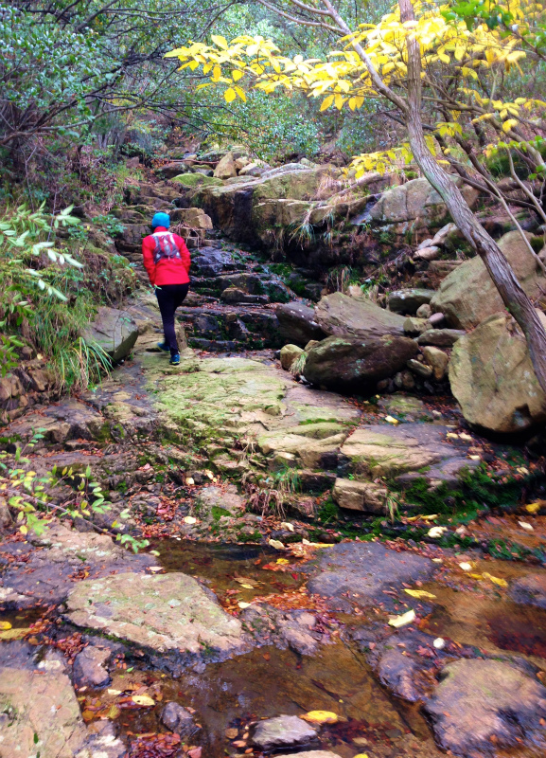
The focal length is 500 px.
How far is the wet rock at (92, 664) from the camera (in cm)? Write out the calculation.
Endpoints: (92, 646), (92, 687)
True size ≈ 21.4 cm
Apparent size = 687 - 646 = 41 px
Depth = focal length × true size / apparent size = 500 × 21.4 / 41 = 261.0 cm
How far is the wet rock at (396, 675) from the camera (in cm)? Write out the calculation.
Endpoints: (376, 667), (421, 693)
True size ≈ 28.8 cm
Apparent size = √((421 - 376)² + (693 - 667)²) = 52 px
Depth = focal length × true size / apparent size = 500 × 28.8 / 52 = 276.9 cm
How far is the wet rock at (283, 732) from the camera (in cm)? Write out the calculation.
Endpoints: (250, 736), (315, 728)
True size ≈ 30.0 cm
Apparent size = √((315 - 250)² + (736 - 728)²) = 65 px
Depth = focal length × true size / apparent size = 500 × 30.0 / 65 = 230.8 cm
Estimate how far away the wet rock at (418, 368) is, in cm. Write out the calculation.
Endpoints: (406, 362), (433, 375)
True size ≈ 35.7 cm
Apparent size = √((433 - 406)² + (375 - 362)²) = 30 px
Depth = focal length × true size / apparent size = 500 × 35.7 / 30 = 595.0 cm
